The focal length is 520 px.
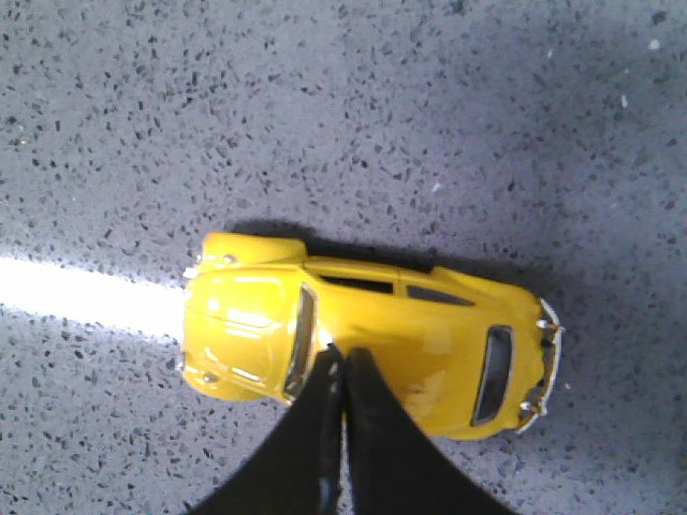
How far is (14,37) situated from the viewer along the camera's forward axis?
0.160m

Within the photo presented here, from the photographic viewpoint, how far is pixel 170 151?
0.529ft

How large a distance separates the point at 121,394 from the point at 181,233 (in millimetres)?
54

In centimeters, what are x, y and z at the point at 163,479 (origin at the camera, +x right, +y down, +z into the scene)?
(-5.8, 7.3, 16.7)

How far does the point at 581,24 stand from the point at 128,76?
13.7 cm

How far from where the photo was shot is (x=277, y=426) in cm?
8.5

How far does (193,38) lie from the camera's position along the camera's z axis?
15.9cm

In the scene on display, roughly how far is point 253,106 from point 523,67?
8.2cm

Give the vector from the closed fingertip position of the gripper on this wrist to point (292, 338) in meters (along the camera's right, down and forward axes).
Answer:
(-0.014, -0.009, 0.013)

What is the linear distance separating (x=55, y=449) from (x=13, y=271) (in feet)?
0.187

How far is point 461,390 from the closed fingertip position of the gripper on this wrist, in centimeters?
3.0

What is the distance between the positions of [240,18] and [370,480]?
138 millimetres

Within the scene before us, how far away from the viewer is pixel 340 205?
162 mm

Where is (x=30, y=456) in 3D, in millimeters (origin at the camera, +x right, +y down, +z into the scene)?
(-100, 66, 167)

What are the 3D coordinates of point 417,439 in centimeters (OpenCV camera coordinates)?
(1.0, 2.9, 7.8)

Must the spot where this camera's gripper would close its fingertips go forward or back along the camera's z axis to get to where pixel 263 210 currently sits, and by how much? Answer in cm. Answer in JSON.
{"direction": "forward", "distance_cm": 4.5}

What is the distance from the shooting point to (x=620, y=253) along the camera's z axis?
0.162 meters

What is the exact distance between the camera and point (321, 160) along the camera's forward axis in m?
0.161

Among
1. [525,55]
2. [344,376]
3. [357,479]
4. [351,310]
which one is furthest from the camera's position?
[525,55]

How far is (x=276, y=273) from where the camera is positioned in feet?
0.441

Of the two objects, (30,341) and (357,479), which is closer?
(357,479)

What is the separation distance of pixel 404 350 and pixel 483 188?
0.202 feet

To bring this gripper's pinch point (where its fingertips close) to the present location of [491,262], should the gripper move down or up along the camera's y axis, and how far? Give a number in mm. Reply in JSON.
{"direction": "up", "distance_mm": 27}

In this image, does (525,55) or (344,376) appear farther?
(525,55)

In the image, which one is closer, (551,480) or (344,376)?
(344,376)

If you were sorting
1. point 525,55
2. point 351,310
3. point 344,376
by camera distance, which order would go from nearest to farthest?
1. point 344,376
2. point 351,310
3. point 525,55

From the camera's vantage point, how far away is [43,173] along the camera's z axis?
162 mm
